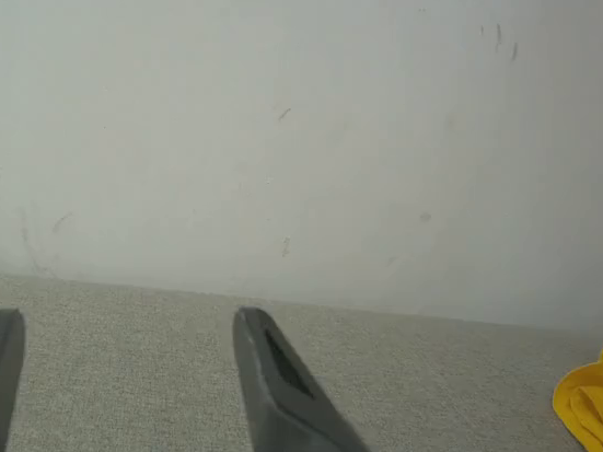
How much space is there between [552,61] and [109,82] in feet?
1.207

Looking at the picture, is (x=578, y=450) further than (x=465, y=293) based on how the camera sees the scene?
No

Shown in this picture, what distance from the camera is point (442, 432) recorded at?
304 millimetres

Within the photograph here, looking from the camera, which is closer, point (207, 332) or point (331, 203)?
point (207, 332)

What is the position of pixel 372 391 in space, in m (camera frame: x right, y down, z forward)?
(0.039, 0.095, 0.326)

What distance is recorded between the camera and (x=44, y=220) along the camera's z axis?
0.486 metres

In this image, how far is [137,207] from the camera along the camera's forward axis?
499 mm

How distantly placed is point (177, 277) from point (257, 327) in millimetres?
454

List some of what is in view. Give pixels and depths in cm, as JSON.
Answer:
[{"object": "wall", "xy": [152, 31], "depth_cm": 43.8}]

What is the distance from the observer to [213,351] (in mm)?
330

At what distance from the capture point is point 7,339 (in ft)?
0.280

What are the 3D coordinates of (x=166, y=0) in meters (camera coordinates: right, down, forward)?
(-0.107, -0.184, 0.432)

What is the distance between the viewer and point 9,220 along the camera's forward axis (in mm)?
479

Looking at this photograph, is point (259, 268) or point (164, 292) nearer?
point (164, 292)

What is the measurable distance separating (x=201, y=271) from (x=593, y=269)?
38.3 centimetres

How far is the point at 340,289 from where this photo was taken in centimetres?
57.4

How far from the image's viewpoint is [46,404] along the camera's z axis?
246 millimetres

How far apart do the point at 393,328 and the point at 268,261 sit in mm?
170
